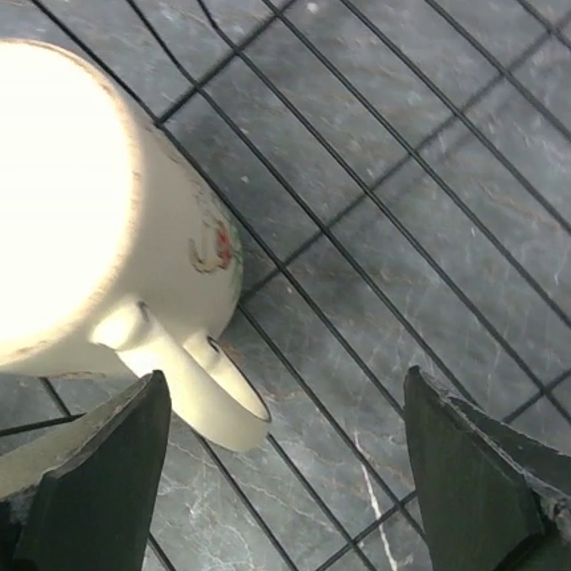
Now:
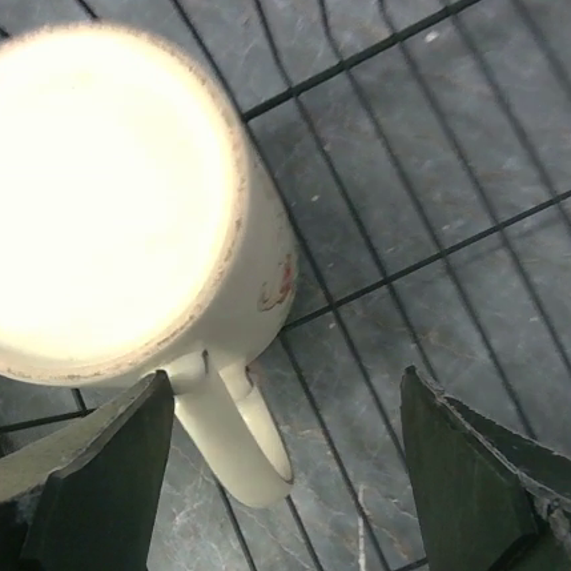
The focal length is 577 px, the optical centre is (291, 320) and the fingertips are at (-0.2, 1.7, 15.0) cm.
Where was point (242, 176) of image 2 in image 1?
[132, 134]
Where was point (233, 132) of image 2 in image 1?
[115, 97]
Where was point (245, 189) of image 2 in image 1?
[137, 146]
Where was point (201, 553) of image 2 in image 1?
[222, 538]
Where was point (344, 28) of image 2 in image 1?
[231, 22]
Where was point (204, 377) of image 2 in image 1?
[145, 326]
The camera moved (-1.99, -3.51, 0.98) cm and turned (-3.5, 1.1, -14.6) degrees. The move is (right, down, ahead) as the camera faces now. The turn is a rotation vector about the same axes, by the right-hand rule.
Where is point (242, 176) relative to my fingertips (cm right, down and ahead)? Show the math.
In image 1: (132, 134)
Lens distortion: small
Corrected for the turn = (132, 134) rotated by (3.5, -1.1, 14.6) degrees = (174, 57)
Parallax in y = 57 − 176 = -119 px
Pixels from centre = 57 − 320 = -263 px
Depth = (focal length × move down − pixels from centre × move ahead) / parallax = (577 × (-3.51) − (-263) × 0.98) / (-119) = (-2025.27 − (-257.74)) / (-119) = -1767.53 / (-119) = 14.9 cm
Right of the camera = (x − centre x) × depth / focal length = (242 − 291) × 14.9 / 577 = -1.3 cm
Down from the camera = (y − centre y) × depth / focal length = (176 − 320) × 14.9 / 577 = -3.7 cm
Offset = (right, down, depth) − fingertips = (-1.3, -3.7, 14.9) − (-0.2, 1.7, 15.0) = (-1.1, -5.4, -0.1) cm
If I closed now, would that point be between the fingertips? no
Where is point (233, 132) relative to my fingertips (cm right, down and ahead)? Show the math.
In image 1: (115, 97)
Lens distortion: small
Corrected for the turn = (115, 97) rotated by (3.5, -1.1, 14.6) degrees = (166, 14)
Parallax in y = 14 − 132 = -118 px
Pixels from centre = 14 − 320 = -306 px
Depth = (focal length × move down − pixels from centre × move ahead) / parallax = (577 × (-3.51) − (-306) × 0.98) / (-118) = (-2025.27 − (-299.88)) / (-118) = -1725.39 / (-118) = 14.6 cm
Right of the camera = (x − centre x) × depth / focal length = (233 − 291) × 14.6 / 577 = -1.5 cm
Down from the camera = (y − centre y) × depth / focal length = (132 − 320) × 14.6 / 577 = -4.8 cm
Offset = (right, down, depth) − fingertips = (-1.5, -4.8, 14.6) − (-0.2, 1.7, 15.0) = (-1.3, -6.5, -0.4) cm
If I closed now, would that point be between the fingertips? no
